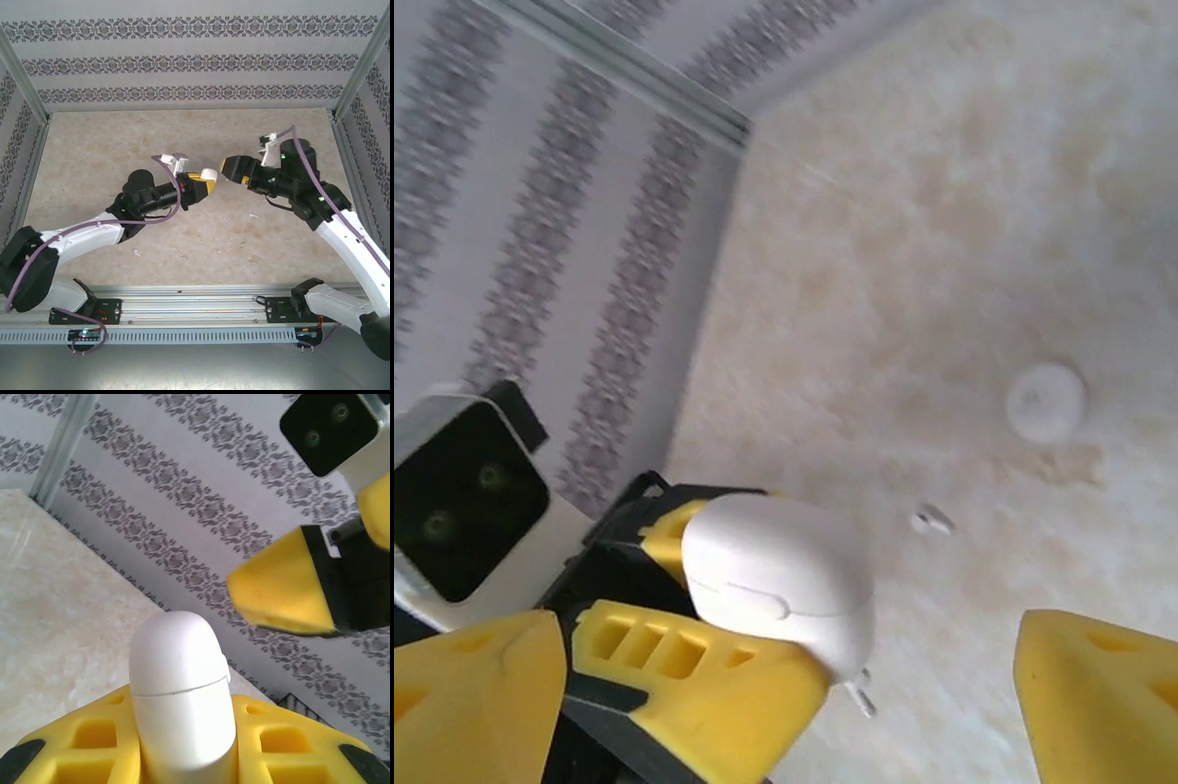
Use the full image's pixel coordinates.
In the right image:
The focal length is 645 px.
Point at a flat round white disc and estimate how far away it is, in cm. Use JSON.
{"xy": [1046, 401], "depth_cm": 39.4}
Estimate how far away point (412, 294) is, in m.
0.685
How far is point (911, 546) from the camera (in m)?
0.460
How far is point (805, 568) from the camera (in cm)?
13.3
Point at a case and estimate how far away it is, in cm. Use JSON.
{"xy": [777, 576], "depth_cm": 13.5}
